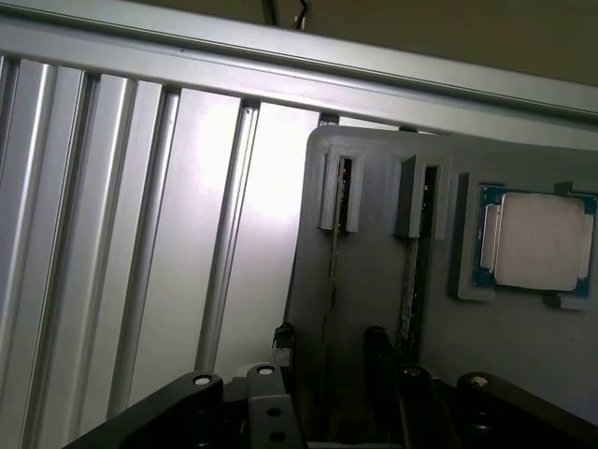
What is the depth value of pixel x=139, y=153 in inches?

7.1 inches

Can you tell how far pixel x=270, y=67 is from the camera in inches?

7.1 inches

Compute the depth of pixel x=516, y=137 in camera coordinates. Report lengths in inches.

7.1 inches

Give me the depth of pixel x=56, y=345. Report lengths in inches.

7.1 inches

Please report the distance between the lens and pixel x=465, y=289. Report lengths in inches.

6.4 inches

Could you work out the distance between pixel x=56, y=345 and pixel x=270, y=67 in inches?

6.8 inches

